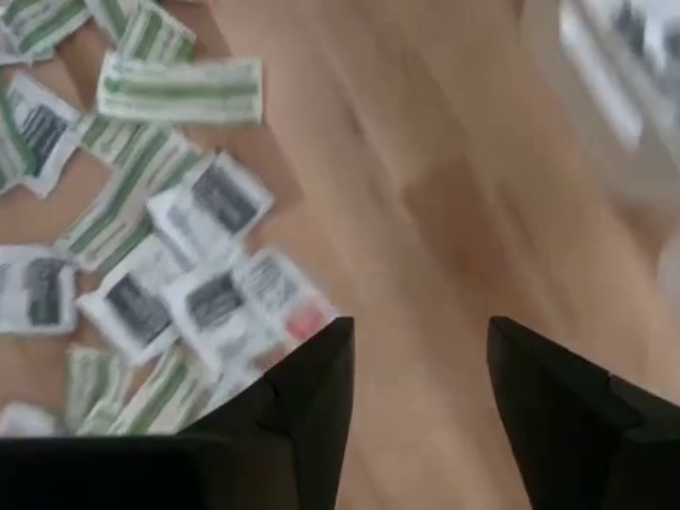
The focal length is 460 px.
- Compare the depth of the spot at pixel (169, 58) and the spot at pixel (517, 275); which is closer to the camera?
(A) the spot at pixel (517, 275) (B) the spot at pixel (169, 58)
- A
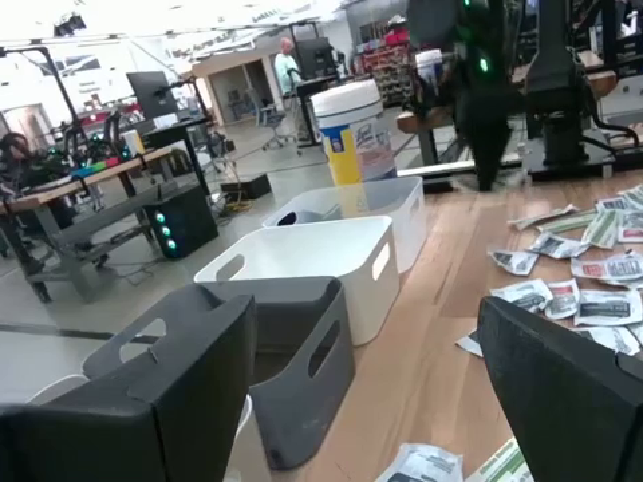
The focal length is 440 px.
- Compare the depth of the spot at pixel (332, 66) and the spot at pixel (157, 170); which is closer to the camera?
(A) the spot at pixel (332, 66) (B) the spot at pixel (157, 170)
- B
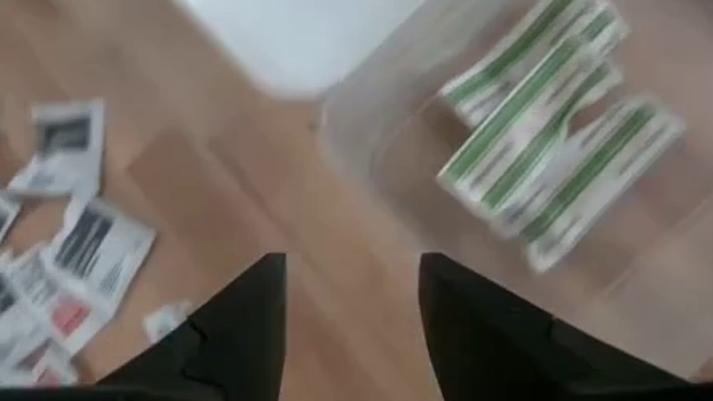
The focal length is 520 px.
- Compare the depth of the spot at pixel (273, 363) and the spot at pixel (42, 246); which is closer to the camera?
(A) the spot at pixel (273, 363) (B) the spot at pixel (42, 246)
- A
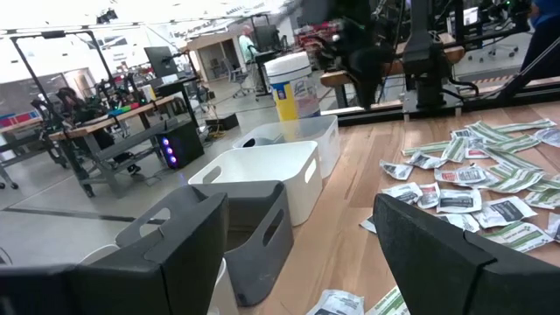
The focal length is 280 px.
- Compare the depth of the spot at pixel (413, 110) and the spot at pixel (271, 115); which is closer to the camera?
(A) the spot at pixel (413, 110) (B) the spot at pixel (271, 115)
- A
